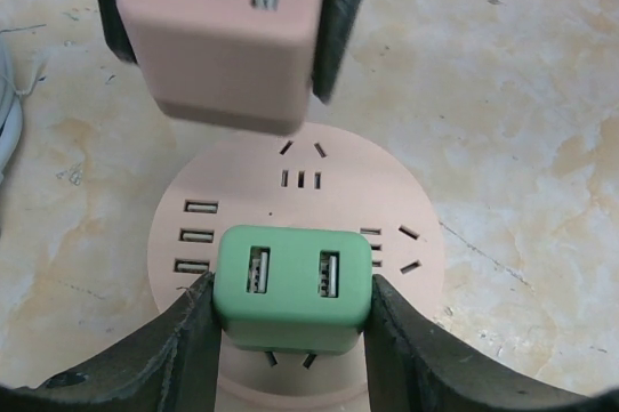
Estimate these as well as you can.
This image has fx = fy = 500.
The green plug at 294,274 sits 124 mm from the camera.
